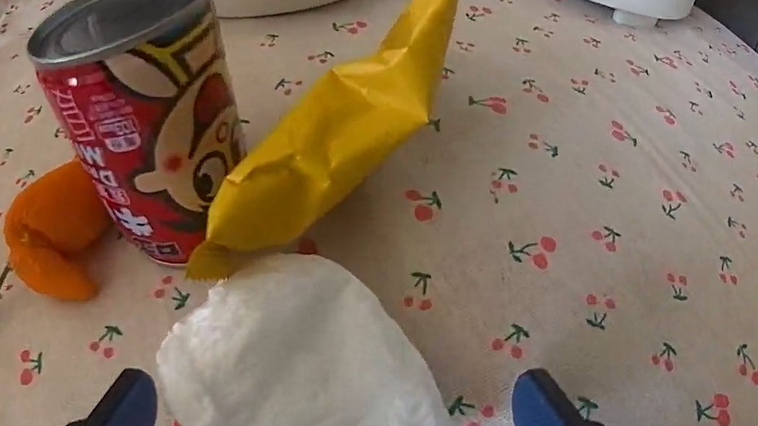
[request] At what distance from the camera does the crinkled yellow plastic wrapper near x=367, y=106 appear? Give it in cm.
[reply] 11.2 centimetres
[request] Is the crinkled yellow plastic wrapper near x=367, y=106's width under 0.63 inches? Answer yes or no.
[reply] no
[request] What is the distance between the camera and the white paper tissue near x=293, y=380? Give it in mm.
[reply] 106 millimetres
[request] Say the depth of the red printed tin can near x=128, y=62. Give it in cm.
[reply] 8.6 centimetres
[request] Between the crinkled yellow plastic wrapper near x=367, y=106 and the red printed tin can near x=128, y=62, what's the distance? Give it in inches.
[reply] 2.3 inches
